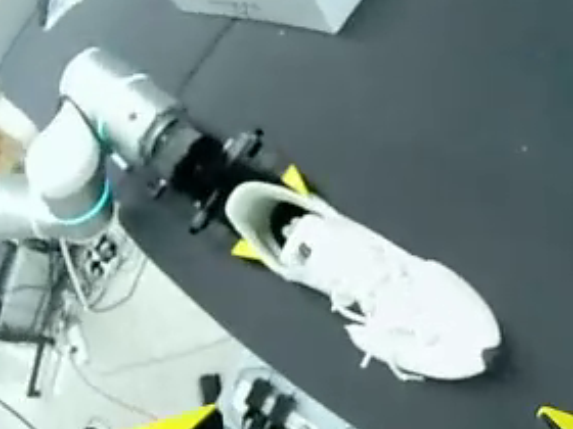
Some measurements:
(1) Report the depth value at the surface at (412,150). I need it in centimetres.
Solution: Close to 47.0 cm.
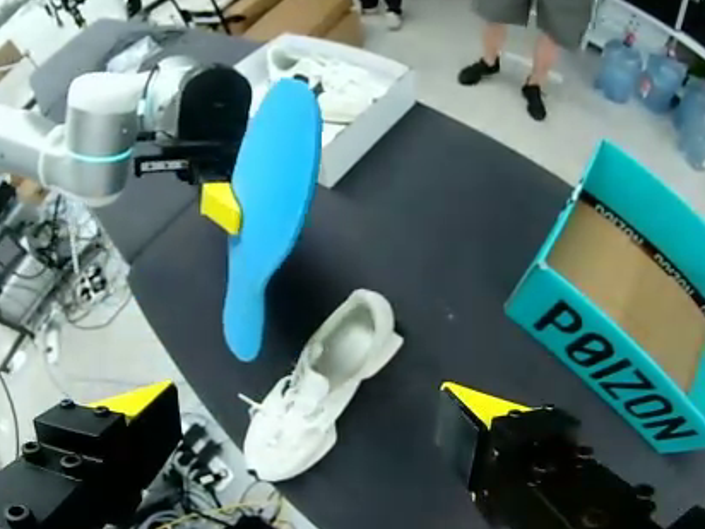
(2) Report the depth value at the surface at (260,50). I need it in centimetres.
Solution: Close to 74.7 cm.
